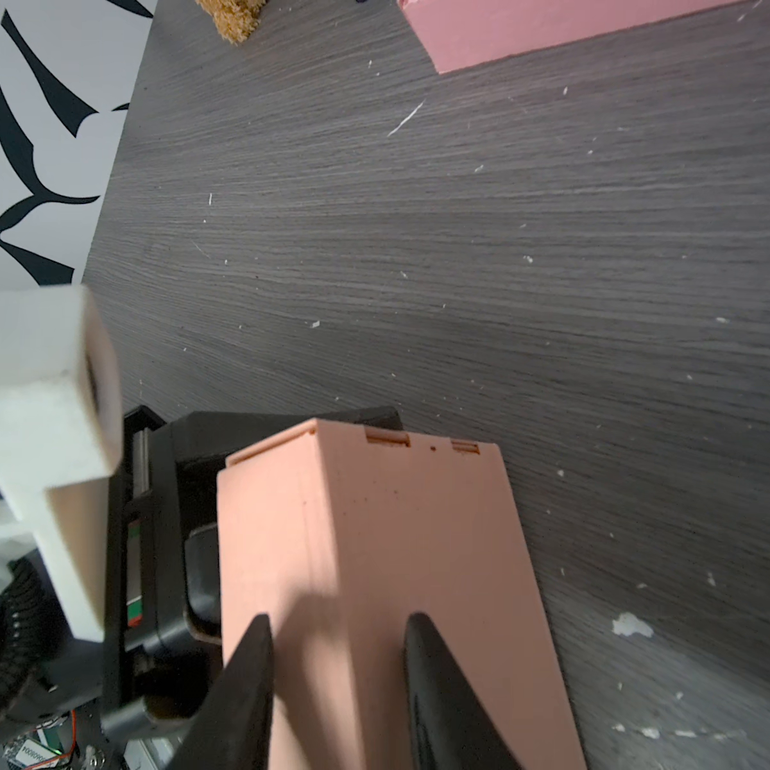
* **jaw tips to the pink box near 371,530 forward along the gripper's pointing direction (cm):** 1.6
